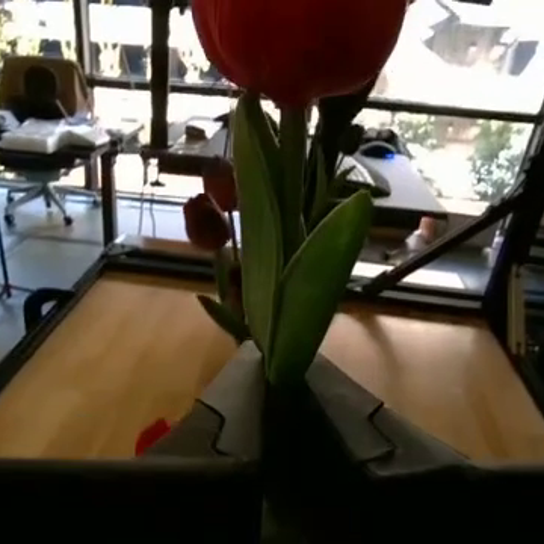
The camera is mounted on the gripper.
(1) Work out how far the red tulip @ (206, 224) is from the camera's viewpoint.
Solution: 35.2 cm
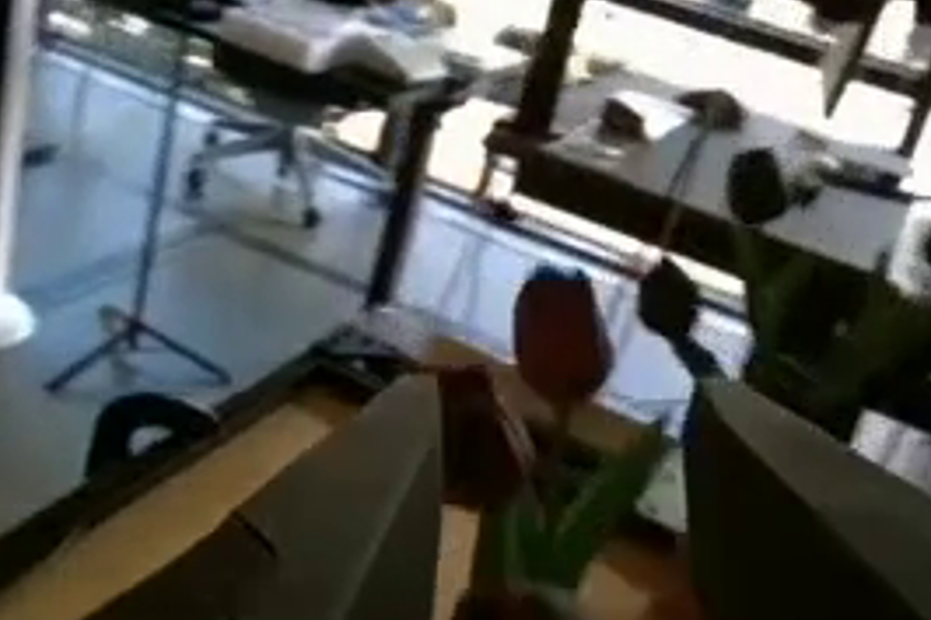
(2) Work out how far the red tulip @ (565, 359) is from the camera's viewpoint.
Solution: 37.1 cm
